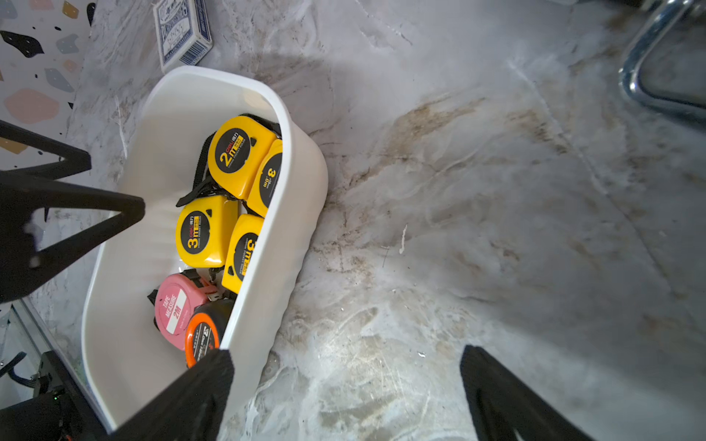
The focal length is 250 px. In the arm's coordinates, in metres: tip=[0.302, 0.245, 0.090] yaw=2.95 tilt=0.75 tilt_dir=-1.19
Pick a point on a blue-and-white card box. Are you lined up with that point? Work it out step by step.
Blue-and-white card box: at (182, 32)
Going straight down, the gripper lands at: (400, 318)
Offset right in the image ≈ -0.225 m
Offset up in the image ≈ 0.260 m
Image right, in the arm's axes = (cos(yaw), sin(yaw)) = (cos(2.95), sin(2.95)) = (-0.982, 0.190)
Image up, in the arm's axes = (-sin(yaw), cos(yaw)) = (-0.190, -0.982)
Move = offset right × image right + offset up × image up = -0.225 × (-0.982, 0.190) + 0.260 × (-0.190, -0.982) = (0.172, -0.298) m
Target = tip + move = (0.302, 0.245) + (0.172, -0.298) = (0.474, -0.053) m
Length of the move = √(0.172² + (-0.298)²) = 0.344 m
Lined up (within 0.02 m)? 0.344 ≥ 0.02, so no
